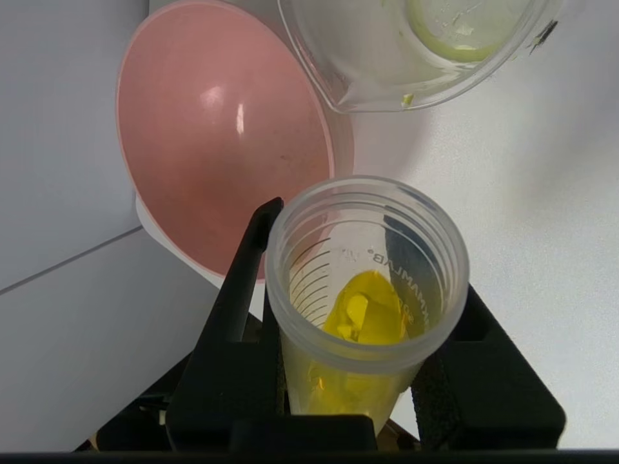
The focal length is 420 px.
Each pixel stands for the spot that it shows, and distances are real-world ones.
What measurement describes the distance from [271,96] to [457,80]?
16.8cm

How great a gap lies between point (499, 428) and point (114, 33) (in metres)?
0.32

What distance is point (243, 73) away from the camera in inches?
10.33

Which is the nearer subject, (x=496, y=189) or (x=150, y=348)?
(x=496, y=189)

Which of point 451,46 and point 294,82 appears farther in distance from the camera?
point 294,82

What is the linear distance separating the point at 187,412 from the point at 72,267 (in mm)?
362

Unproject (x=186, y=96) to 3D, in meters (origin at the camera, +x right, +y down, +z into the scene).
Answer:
(-0.080, -0.088, 0.266)

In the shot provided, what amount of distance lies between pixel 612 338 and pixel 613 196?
8.2 cm

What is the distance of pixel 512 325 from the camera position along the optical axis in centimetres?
25.5

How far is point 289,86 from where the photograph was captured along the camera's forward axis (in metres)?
0.26

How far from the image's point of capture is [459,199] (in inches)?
9.52

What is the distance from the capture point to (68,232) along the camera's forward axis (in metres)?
0.35

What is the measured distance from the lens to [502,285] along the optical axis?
249mm

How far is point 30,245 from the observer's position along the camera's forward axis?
0.32m

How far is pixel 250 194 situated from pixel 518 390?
24.1 cm

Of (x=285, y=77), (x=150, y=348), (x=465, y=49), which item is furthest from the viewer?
(x=150, y=348)

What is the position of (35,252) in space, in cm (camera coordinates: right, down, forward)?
(-22.1, 1.7, 32.8)

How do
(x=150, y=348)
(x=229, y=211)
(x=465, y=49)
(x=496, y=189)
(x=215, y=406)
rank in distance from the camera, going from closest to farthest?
(x=215, y=406) < (x=465, y=49) < (x=496, y=189) < (x=229, y=211) < (x=150, y=348)

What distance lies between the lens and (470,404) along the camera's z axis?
6.8cm

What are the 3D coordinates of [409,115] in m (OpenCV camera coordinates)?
(0.057, -0.067, 0.239)

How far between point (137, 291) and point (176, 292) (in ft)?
0.30

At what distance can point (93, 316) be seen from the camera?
17.19 inches

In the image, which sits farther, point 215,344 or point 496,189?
point 496,189
